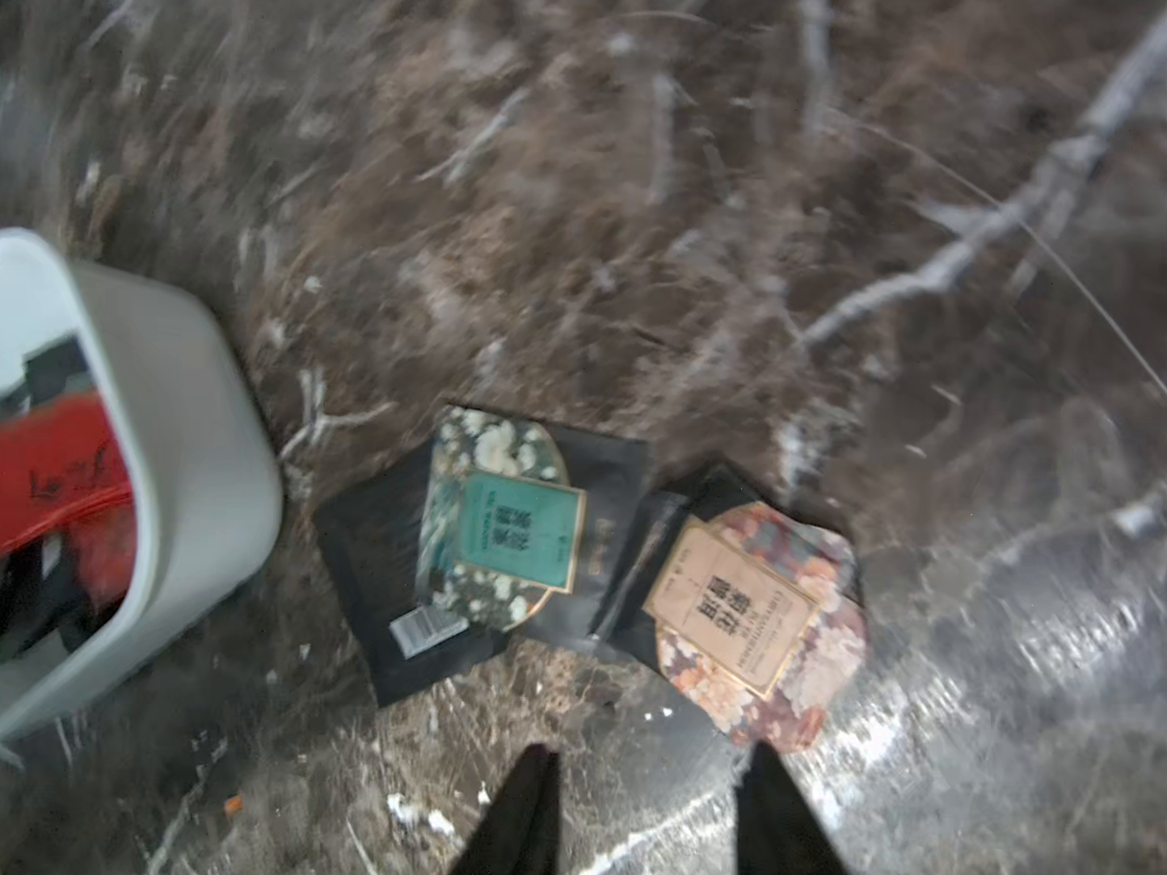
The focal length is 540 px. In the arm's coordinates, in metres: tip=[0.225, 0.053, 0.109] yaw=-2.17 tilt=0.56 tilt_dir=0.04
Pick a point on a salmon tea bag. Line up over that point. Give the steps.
Salmon tea bag: at (746, 618)
Spot straight below the gripper: (742, 605)
Gap right in the image ≈ 0.001 m
Gap up in the image ≈ -0.004 m
Image right, in the arm's axes = (cos(yaw), sin(yaw)) = (cos(-2.17), sin(-2.17)) = (-0.564, -0.826)
Image up, in the arm's axes = (-sin(yaw), cos(yaw)) = (0.826, -0.564)
Move = gap right × image right + gap up × image up = 0.001 × (-0.564, -0.826) + (-0.004) × (0.826, -0.564) = (-0.004, 0.001) m
Goal = tip + move = (0.225, 0.053) + (-0.004, 0.001) = (0.221, 0.054) m
Distance to move = √((-0.004)² + 0.001²) = 0.004 m
Lined up to begin with (within 0.02 m)? 0.004 < 0.02, so yes
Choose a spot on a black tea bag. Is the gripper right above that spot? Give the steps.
Black tea bag: at (375, 560)
Spot straight below the gripper: (742, 605)
Gap right in the image ≈ -0.159 m
Gap up in the image ≈ 0.003 m
Image right, in the arm's axes = (cos(yaw), sin(yaw)) = (cos(-2.17), sin(-2.17)) = (-0.564, -0.826)
Image up, in the arm's axes = (-sin(yaw), cos(yaw)) = (0.826, -0.564)
Move = gap right × image right + gap up × image up = -0.159 × (-0.564, -0.826) + 0.003 × (0.826, -0.564) = (0.092, 0.130) m
Goal = tip + move = (0.225, 0.053) + (0.092, 0.130) = (0.317, 0.183) m
Distance to move = √(0.092² + 0.130²) = 0.159 m
Lined up (within 0.02 m)? 0.159 ≥ 0.02, so no
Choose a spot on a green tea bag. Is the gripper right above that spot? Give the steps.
Green tea bag: at (514, 534)
Spot straight below the gripper: (742, 605)
Gap right in the image ≈ -0.088 m
Gap up in the image ≈ 0.017 m
Image right, in the arm's axes = (cos(yaw), sin(yaw)) = (cos(-2.17), sin(-2.17)) = (-0.564, -0.826)
Image up, in the arm's axes = (-sin(yaw), cos(yaw)) = (0.826, -0.564)
Move = gap right × image right + gap up × image up = -0.088 × (-0.564, -0.826) + 0.017 × (0.826, -0.564) = (0.064, 0.063) m
Goal = tip + move = (0.225, 0.053) + (0.064, 0.063) = (0.289, 0.116) m
Distance to move = √(0.064² + 0.063²) = 0.090 m
Lined up (within 0.02 m)? 0.090 ≥ 0.02, so no
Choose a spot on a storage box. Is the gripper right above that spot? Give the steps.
Storage box: at (191, 424)
Spot straight below the gripper: (742, 605)
Gap right in the image ≈ -0.219 m
Gap up in the image ≈ 0.057 m
Image right, in the arm's axes = (cos(yaw), sin(yaw)) = (cos(-2.17), sin(-2.17)) = (-0.564, -0.826)
Image up, in the arm's axes = (-sin(yaw), cos(yaw)) = (0.826, -0.564)
Move = gap right × image right + gap up × image up = -0.219 × (-0.564, -0.826) + 0.057 × (0.826, -0.564) = (0.171, 0.149) m
Goal = tip + move = (0.225, 0.053) + (0.171, 0.149) = (0.396, 0.202) m
Distance to move = √(0.171² + 0.149²) = 0.227 m
Lined up (within 0.02 m)? 0.227 ≥ 0.02, so no
